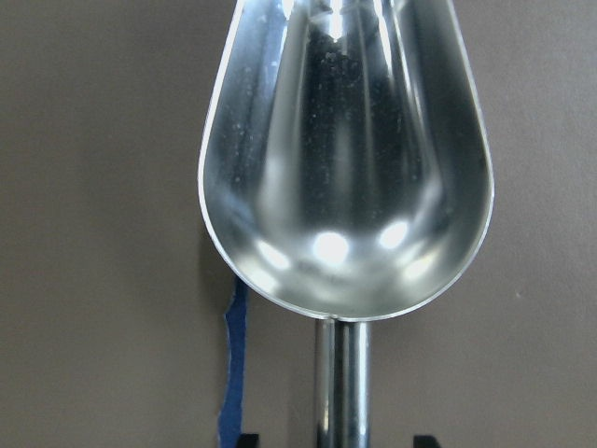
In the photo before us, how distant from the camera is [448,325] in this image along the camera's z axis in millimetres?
188

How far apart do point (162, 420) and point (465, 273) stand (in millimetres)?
145

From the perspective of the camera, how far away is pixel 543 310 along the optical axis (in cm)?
19.0

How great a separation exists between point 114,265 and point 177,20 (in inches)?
4.25

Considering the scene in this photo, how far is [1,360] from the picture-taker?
18.1 cm

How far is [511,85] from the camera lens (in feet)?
0.621

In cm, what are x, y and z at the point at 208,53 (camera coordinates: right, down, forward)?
(-3.9, -7.2, 18.4)

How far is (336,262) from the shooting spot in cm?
15.6

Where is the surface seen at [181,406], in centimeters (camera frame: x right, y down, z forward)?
(-5.0, 7.8, 18.4)

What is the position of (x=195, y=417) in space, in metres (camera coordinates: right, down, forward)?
(-0.045, 0.083, 0.184)

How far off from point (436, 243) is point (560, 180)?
0.083 m

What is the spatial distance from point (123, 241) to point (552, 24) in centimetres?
21.0

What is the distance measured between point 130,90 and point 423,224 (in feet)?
0.435

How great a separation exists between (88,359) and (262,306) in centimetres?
7.7

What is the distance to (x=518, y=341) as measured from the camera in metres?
0.190

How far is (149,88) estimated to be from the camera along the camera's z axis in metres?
0.183

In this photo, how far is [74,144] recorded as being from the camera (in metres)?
0.182

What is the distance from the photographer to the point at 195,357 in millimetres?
184
